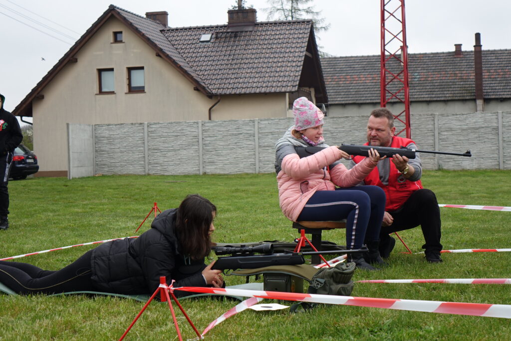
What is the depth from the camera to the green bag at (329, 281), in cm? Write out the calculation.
Opposite edges: (309, 282), (353, 282)
Physical size parallel to the image plane ≈ 31.9 cm
Apparent size = 353 - 309 = 44 px
Focal length ≈ 570 px
Distance from the camera = focal length * physical size / apparent size = 570 * 31.9 / 44 = 413.2 cm
